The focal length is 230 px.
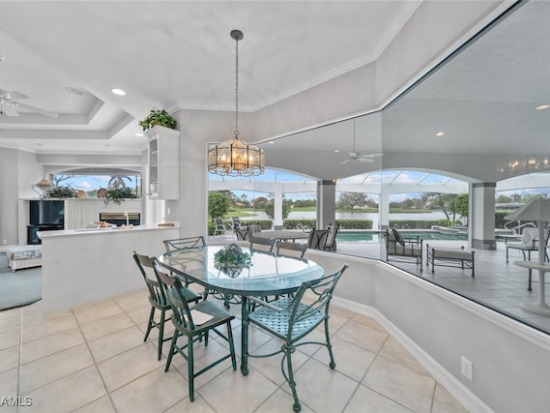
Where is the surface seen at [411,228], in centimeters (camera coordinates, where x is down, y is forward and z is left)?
(27, 278, -164)

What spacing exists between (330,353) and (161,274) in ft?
4.70

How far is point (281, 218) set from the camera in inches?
274

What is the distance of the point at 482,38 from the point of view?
157cm

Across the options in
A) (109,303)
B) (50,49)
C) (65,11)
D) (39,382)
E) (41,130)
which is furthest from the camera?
(41,130)

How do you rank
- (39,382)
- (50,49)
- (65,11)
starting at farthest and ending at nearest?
(50,49), (65,11), (39,382)

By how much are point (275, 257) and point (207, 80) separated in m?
2.52

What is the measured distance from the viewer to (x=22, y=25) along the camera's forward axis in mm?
2191

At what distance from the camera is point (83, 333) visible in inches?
92.1

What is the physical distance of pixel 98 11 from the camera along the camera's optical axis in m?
2.02

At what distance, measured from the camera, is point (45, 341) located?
2186mm

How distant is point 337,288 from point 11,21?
4.38 meters

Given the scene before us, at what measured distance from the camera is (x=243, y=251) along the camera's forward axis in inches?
103

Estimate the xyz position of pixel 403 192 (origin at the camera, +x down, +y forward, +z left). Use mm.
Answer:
(-174, 2975, -1653)

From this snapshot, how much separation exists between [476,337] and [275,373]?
4.61 feet

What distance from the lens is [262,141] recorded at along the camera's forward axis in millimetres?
3839

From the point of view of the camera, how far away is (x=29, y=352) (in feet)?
6.65

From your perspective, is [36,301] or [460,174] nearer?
[460,174]

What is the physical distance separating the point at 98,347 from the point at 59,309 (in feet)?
4.15

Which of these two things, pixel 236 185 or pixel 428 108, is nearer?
pixel 428 108

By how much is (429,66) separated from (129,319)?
384 centimetres

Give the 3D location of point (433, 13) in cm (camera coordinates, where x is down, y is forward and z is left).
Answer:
(-147, 176, -120)

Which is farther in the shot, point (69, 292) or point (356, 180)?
point (356, 180)
